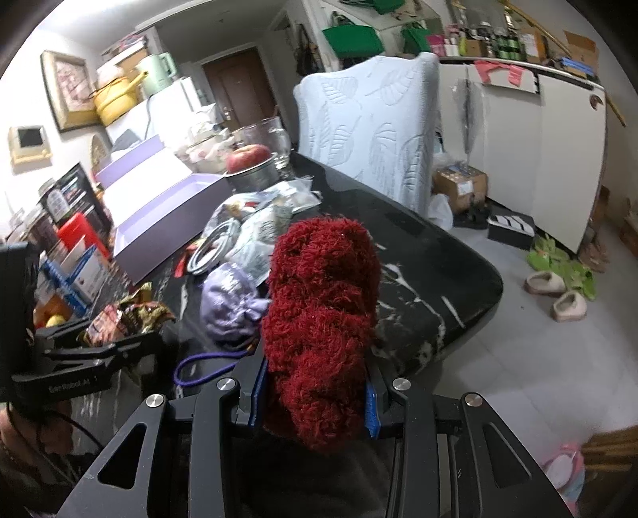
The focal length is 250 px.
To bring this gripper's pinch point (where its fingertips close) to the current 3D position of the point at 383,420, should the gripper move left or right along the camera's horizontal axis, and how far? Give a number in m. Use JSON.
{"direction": "right", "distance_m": 0.021}

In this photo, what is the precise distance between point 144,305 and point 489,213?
1.66 m

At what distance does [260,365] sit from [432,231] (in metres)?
0.20

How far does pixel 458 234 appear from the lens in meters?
1.25

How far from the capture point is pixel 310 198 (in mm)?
294

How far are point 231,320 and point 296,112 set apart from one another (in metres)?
3.79

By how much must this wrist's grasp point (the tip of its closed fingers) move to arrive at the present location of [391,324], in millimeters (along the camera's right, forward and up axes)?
(52, 31, 1)

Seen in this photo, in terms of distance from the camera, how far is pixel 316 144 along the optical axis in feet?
2.03

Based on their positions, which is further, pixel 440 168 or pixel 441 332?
pixel 440 168

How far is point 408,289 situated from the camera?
178mm

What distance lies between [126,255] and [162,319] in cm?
19.6

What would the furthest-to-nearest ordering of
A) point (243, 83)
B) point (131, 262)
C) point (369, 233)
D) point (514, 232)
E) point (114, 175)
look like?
point (243, 83) → point (514, 232) → point (114, 175) → point (131, 262) → point (369, 233)

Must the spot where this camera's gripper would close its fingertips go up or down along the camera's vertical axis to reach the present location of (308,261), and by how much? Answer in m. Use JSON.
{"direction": "up", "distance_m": 0.041}

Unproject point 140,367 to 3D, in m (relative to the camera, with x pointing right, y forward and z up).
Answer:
(-0.149, 0.162, -0.082)

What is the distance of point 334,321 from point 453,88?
1.73 m

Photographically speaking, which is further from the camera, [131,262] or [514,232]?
[514,232]

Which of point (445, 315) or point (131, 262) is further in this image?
point (131, 262)

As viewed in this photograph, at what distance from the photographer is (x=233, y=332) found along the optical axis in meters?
0.16

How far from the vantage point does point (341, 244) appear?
10.1cm

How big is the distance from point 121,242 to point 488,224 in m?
1.53

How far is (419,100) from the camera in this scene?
0.30 metres

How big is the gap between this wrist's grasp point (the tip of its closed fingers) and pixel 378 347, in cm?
4.8

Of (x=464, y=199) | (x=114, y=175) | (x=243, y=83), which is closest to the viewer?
(x=114, y=175)

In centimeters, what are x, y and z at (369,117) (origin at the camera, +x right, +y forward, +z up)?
(11.8, 43.3, 32.6)

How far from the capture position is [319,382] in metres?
0.08

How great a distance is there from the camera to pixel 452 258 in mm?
187

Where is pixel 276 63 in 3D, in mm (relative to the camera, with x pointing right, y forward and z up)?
(-557, 2629, 3079)
